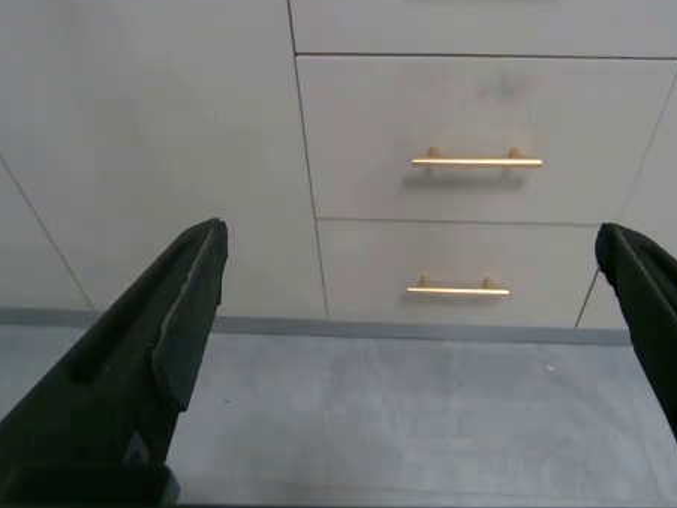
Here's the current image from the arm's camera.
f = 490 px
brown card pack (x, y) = not in frame
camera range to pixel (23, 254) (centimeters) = 71
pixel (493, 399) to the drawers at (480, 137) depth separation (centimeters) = 20
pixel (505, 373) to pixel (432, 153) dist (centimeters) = 39
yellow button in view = no
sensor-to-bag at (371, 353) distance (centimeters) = not visible
